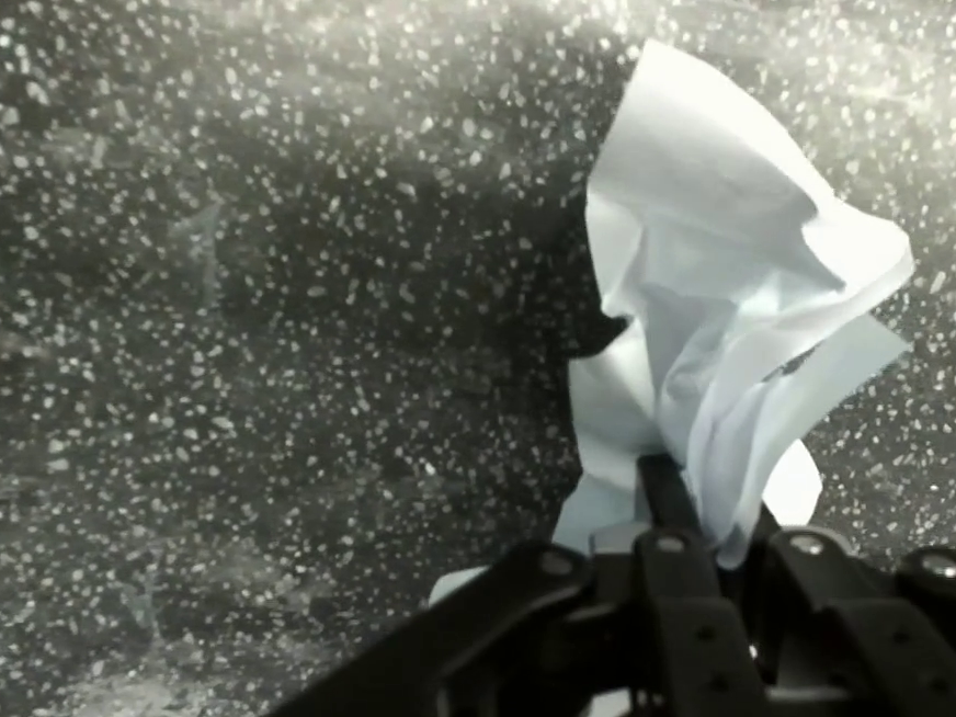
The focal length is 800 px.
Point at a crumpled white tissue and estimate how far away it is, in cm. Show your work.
Position in the image: (728, 252)
Edge pixels: (720, 546), (762, 105)
Apparent size = √((762 - 720)² + (546 - 105)²) = 443 px
True size ≈ 8.0 cm
Depth = focal length × true size / apparent size = 800 × 8.0 / 443 = 14.4 cm
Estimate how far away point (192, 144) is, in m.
0.16
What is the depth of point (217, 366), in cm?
17.4
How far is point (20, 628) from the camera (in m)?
0.19
